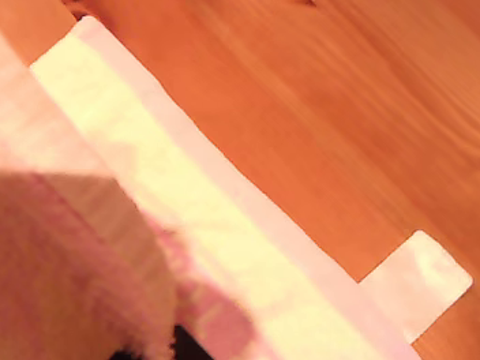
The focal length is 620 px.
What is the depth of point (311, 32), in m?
0.279
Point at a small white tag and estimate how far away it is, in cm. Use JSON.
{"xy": [415, 281], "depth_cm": 24.4}
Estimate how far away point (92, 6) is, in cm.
28.2
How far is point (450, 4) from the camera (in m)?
0.283
